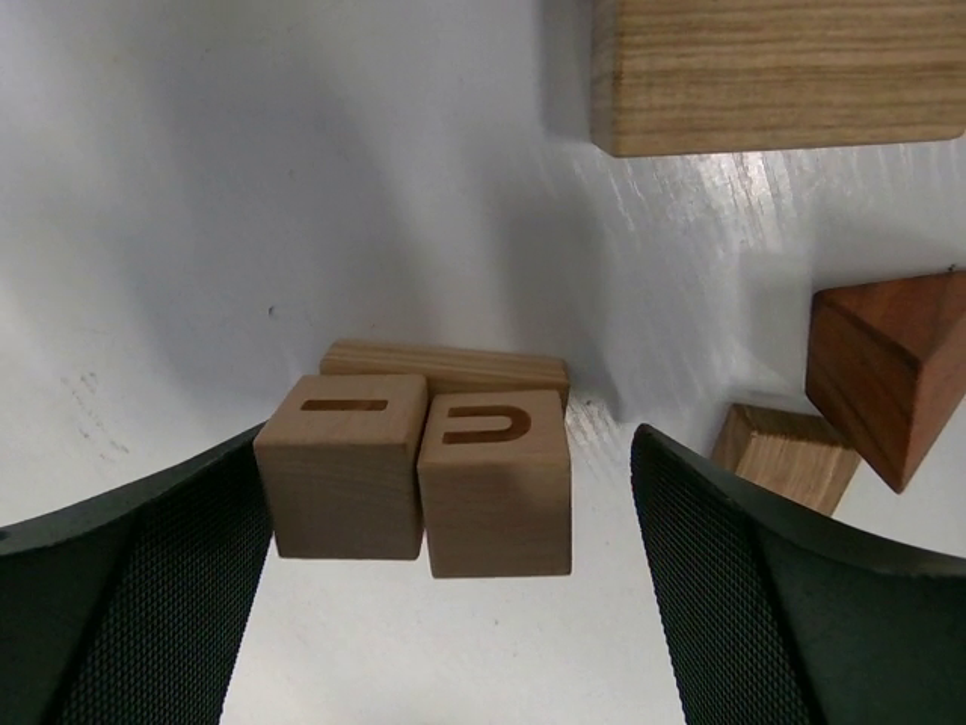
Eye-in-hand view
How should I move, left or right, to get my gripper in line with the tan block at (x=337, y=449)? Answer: left
